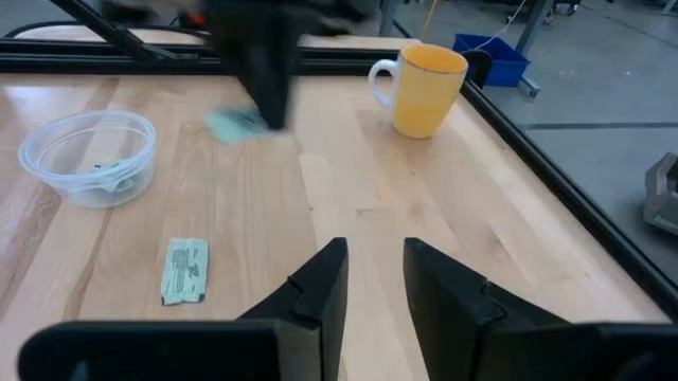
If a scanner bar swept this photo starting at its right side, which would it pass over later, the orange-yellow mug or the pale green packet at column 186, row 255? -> the pale green packet
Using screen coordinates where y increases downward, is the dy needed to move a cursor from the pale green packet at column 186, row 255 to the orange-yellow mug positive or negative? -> negative
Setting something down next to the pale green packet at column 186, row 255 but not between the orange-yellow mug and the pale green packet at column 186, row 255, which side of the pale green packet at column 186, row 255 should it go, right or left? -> left
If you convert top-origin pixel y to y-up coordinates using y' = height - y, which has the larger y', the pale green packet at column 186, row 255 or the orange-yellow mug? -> the orange-yellow mug
